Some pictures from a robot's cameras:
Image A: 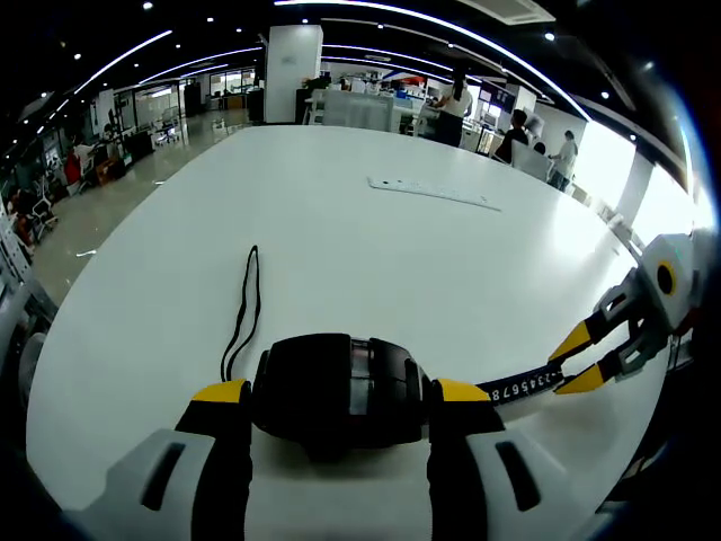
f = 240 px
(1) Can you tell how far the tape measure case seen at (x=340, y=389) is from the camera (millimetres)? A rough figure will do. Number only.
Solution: 78
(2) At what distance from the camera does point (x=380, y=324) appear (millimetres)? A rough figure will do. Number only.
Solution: 199
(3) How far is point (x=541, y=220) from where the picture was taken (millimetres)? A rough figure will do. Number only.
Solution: 467
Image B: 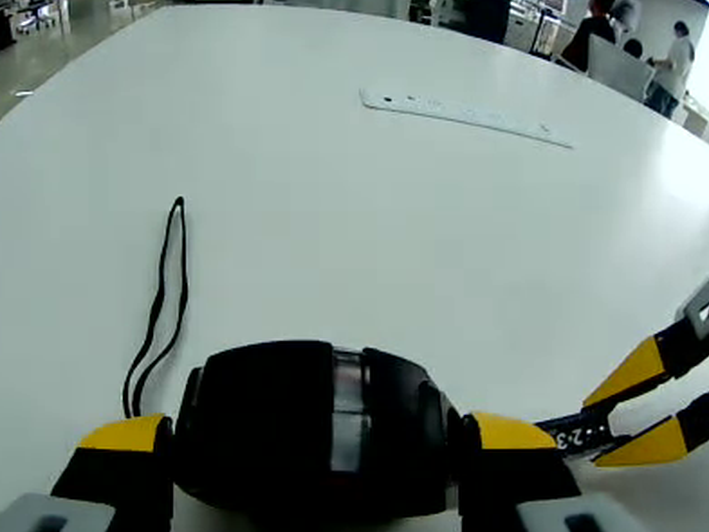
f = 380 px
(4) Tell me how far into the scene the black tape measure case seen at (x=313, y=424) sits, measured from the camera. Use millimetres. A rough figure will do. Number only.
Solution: 77
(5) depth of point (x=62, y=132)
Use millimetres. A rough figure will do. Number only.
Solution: 276
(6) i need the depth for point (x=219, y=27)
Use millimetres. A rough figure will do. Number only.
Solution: 565
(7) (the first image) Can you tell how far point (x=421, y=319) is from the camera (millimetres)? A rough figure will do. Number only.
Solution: 208
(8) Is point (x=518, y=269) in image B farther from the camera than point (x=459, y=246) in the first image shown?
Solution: no
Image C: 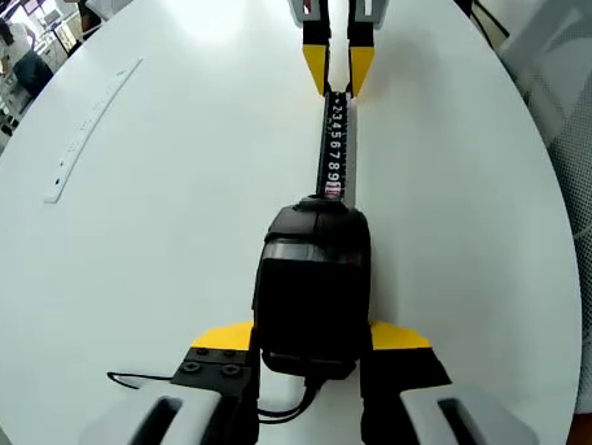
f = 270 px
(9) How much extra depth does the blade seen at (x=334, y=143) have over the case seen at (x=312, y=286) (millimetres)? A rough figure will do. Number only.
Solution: 120
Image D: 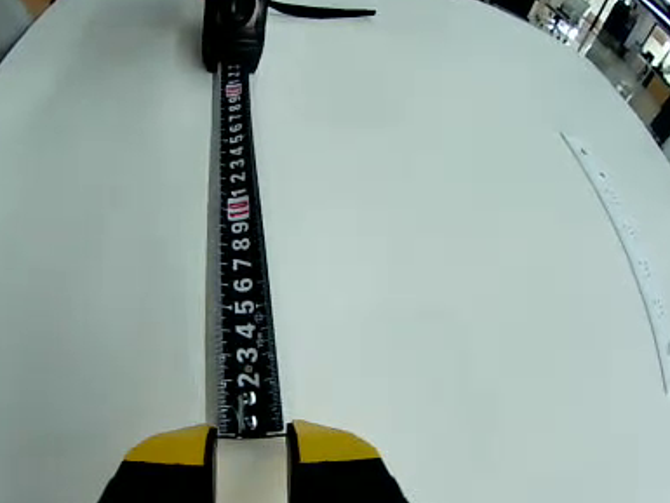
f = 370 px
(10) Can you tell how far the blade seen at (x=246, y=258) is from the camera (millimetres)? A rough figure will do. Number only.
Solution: 157
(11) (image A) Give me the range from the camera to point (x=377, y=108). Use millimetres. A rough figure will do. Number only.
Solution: 1280
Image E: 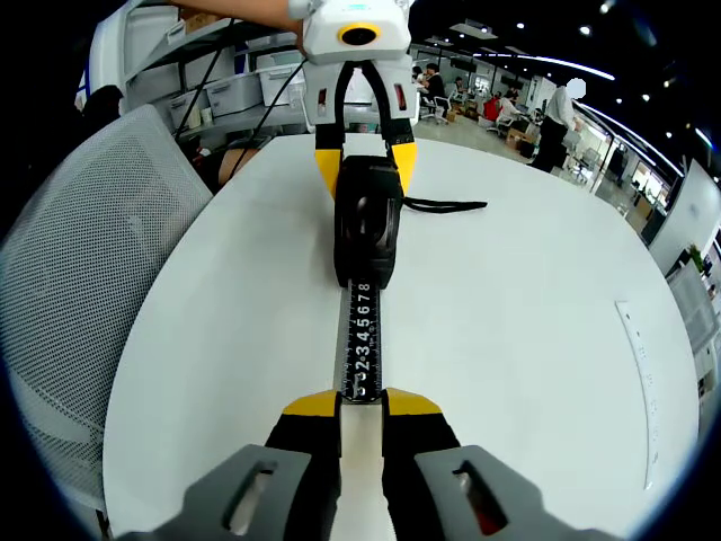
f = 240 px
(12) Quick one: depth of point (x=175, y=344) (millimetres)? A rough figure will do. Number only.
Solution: 141
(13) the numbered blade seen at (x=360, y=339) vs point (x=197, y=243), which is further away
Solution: point (x=197, y=243)
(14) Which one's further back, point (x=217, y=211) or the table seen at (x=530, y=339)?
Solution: point (x=217, y=211)
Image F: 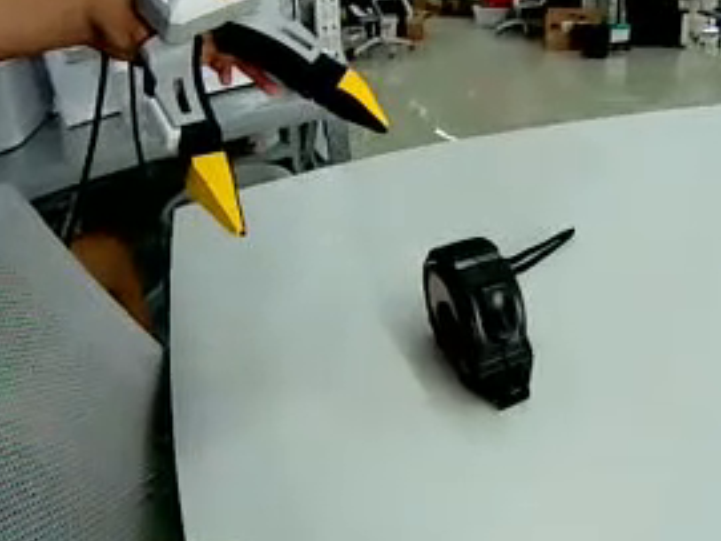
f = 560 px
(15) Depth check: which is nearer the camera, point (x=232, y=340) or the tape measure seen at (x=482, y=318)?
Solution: tape measure seen at (x=482, y=318)
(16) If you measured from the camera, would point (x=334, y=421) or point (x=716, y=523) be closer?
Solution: point (x=716, y=523)
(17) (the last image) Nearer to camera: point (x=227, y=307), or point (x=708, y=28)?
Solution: point (x=227, y=307)
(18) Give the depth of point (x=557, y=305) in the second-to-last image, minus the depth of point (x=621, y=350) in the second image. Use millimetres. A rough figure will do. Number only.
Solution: -33
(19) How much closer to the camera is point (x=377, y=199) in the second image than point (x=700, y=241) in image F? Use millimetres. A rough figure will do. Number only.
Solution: 196
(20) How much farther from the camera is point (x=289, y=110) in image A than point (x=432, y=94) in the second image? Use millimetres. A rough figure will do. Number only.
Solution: 3645
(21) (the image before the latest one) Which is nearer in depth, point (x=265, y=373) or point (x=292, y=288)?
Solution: point (x=265, y=373)
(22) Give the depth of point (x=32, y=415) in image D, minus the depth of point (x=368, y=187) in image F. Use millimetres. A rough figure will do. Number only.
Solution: -543
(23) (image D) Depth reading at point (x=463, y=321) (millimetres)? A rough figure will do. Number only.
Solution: 185
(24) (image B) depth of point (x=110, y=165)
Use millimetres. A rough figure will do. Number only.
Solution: 255
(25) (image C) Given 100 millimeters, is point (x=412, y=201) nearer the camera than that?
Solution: no
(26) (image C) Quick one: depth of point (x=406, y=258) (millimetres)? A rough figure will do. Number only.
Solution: 172
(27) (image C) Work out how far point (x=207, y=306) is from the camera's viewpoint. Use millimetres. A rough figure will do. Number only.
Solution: 181
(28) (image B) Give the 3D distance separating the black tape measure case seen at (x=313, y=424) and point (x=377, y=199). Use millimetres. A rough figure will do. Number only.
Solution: 220
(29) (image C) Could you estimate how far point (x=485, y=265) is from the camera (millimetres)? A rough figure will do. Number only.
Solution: 157
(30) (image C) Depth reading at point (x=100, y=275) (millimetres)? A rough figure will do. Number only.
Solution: 207
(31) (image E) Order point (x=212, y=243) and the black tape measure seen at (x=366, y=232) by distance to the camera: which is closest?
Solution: black tape measure seen at (x=366, y=232)
